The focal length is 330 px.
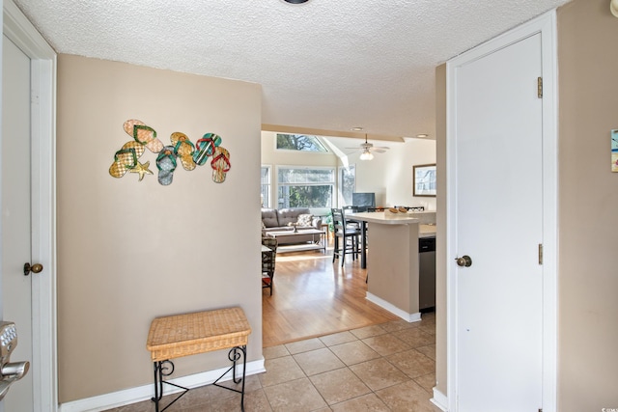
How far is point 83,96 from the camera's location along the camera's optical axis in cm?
200

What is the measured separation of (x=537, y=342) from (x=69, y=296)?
2.61 m

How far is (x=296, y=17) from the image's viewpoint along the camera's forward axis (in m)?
1.53

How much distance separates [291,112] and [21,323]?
2573mm

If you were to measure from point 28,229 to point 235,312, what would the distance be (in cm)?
129

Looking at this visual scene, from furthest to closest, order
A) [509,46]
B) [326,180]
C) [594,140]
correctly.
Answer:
[326,180] > [509,46] > [594,140]

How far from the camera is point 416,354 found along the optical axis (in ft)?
8.91

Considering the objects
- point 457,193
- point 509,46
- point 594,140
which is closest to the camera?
point 594,140

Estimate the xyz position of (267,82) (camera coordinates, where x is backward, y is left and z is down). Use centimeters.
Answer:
(-239, 30, -91)

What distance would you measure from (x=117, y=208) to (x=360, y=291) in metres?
3.26

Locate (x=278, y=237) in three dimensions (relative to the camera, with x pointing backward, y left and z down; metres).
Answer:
(-7.54, 0.70, 0.74)

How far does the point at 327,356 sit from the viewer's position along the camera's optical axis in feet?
8.86

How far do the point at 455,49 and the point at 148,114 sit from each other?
1936mm

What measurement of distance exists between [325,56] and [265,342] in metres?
2.42

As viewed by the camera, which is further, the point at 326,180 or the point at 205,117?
the point at 326,180

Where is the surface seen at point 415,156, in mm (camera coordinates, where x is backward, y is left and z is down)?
(-7297, -2393, -1104)

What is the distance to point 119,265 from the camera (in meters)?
2.09

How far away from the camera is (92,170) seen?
2.03 meters

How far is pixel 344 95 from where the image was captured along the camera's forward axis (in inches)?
106

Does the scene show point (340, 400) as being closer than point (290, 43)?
No

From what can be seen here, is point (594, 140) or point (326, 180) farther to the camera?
point (326, 180)

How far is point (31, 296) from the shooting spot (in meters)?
1.81

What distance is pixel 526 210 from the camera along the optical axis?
5.24 feet
